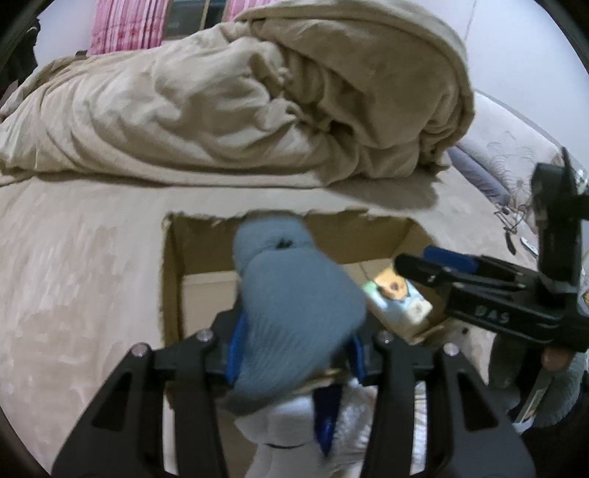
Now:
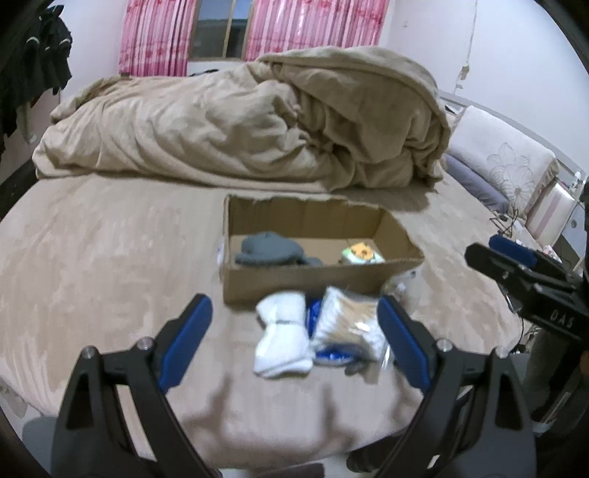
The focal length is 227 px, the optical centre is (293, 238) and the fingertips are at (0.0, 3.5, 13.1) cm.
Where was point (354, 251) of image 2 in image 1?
[381, 287]
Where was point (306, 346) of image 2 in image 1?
out of view
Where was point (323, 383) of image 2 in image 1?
out of view
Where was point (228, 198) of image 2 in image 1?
[167, 221]
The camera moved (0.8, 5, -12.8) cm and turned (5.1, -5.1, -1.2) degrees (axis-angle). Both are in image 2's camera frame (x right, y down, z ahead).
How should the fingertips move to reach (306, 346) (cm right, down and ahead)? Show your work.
In image 1: out of view, so can't triangulate
Estimated depth ≈ 19.6 cm
Right of the camera ≈ 1.3 cm
Down from the camera ≈ 10.3 cm
From the fingertips = (right, down, depth) - fingertips = (1.3, 10.3, 19.6) - (0.0, 3.5, 13.1) = (1.3, 6.8, 6.5) cm
Would the fingertips close on that exact spot? no
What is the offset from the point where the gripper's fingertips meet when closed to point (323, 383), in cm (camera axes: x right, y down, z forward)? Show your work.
In image 1: out of view, so can't triangulate
Estimated depth ≈ 19.5 cm
Right of the camera ≈ 3.0 cm
Down from the camera ≈ 14.8 cm
From the fingertips = (right, down, depth) - fingertips = (3.0, 14.8, 19.5) - (0.0, 3.5, 13.1) = (3.0, 11.3, 6.4) cm
Would the fingertips close on that exact spot? no
